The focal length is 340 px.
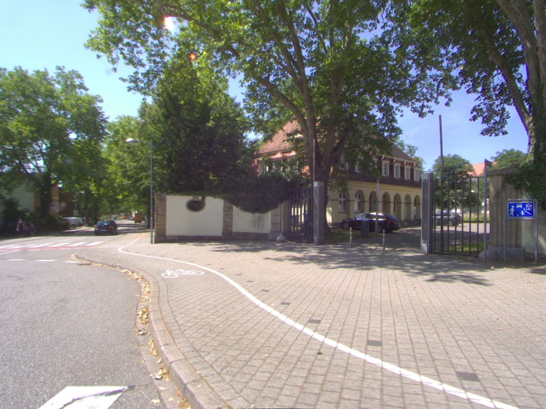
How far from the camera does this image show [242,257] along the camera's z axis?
11806mm

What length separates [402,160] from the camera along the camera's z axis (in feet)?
126

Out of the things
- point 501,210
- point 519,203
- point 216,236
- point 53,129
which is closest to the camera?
point 519,203

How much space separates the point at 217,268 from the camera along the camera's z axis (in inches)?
374

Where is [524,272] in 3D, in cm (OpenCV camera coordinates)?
(647, 168, 852)

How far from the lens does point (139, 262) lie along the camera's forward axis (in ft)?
34.8

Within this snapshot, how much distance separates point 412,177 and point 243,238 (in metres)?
27.3

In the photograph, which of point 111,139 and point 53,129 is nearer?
point 53,129

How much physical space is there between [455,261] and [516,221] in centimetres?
208

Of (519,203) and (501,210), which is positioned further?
(501,210)

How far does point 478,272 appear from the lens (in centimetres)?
873

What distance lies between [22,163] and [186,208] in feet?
105

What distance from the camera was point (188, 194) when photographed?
19826 millimetres

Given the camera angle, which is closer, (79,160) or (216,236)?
(216,236)

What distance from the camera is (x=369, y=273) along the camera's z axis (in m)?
8.56

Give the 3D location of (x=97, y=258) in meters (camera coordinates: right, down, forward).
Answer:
(-6.29, 1.86, 12.05)

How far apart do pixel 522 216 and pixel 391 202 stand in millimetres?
25906

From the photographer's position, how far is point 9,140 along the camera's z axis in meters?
37.6

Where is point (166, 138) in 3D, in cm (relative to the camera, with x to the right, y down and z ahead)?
(-611, -365, 1928)

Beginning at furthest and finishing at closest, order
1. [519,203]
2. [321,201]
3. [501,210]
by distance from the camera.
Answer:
[321,201] → [501,210] → [519,203]

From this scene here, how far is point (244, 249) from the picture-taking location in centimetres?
1450

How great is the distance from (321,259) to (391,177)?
2685 centimetres

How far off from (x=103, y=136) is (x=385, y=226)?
32833 mm
